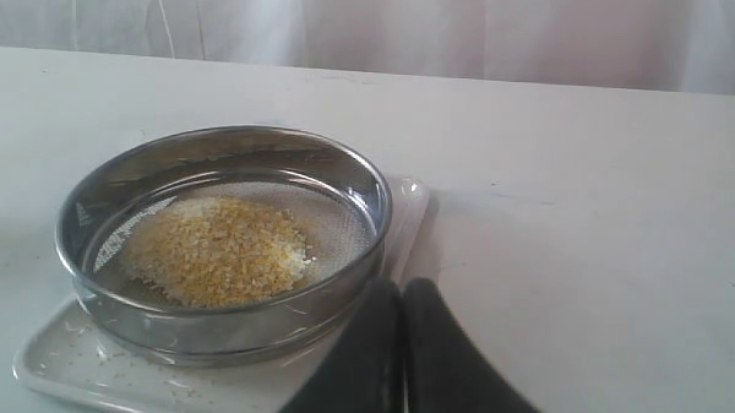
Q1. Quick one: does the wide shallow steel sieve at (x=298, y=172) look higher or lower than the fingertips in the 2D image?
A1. higher

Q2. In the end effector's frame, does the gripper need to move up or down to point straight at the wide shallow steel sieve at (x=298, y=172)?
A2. down

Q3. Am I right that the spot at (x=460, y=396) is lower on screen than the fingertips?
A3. yes

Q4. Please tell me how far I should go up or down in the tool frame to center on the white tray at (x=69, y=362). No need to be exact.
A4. 0.15 m down

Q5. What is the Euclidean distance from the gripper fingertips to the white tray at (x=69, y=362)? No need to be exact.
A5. 0.29 m

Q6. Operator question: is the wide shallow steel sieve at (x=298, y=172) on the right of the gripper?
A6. no

